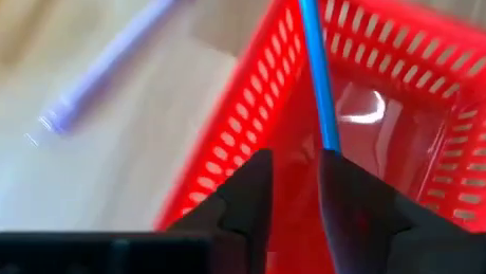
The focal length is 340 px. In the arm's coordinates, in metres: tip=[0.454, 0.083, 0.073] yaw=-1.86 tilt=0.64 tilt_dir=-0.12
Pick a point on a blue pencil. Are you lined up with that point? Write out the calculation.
Blue pencil: pixel (316, 61)
Going straight down, the gripper lands at: (306, 182)
Gap right in the image ≈ 0.007 m
Gap up in the image ≈ 0.048 m
Image right, in the arm's axes = (cos(yaw), sin(yaw)) = (cos(-1.86), sin(-1.86)) = (-0.285, -0.958)
Image up, in the arm's axes = (-sin(yaw), cos(yaw)) = (0.958, -0.285)
Move = gap right × image right + gap up × image up = 0.007 × (-0.285, -0.958) + 0.048 × (0.958, -0.285) = (0.044, -0.020) m
New position = tip + move = (0.454, 0.083) + (0.044, -0.020) = (0.498, 0.063) m
Distance to move = √(0.044² + (-0.020)²) = 0.048 m
Lined up (within 0.02 m)? 0.048 ≥ 0.02, so no
